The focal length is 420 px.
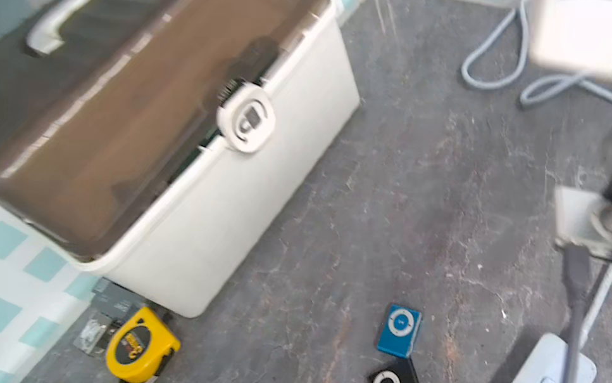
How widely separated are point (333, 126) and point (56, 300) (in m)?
0.366

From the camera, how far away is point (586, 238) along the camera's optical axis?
172mm

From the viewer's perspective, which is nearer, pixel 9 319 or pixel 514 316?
pixel 514 316

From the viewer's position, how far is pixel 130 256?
369 millimetres

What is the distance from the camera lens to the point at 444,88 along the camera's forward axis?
1.680 ft

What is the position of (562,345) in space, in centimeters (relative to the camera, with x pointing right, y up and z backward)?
(19.2, -10.9, -28.4)

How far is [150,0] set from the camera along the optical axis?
1.167ft

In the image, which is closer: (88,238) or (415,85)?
(88,238)

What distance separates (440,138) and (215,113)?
244 mm

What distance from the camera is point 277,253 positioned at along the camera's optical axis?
0.470m

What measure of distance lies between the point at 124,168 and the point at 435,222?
0.273 metres

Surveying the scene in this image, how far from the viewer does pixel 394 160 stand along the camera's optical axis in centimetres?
47.9

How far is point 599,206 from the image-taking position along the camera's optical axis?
17.9cm

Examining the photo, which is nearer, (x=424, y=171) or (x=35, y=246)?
(x=424, y=171)

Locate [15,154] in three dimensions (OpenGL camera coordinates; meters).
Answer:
(-0.175, 0.021, -0.314)

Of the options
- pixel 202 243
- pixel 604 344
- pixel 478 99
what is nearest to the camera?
pixel 604 344

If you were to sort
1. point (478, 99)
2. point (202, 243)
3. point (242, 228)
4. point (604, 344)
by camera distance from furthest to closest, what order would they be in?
1. point (478, 99)
2. point (242, 228)
3. point (202, 243)
4. point (604, 344)

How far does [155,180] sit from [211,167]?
46 millimetres

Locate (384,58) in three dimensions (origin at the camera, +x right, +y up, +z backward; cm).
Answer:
(11.3, 17.3, -58.5)

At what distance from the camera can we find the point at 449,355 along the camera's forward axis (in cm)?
34.1

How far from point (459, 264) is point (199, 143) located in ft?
0.828

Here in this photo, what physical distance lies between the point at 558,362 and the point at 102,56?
38.5 cm

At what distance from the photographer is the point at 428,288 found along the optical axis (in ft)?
1.248
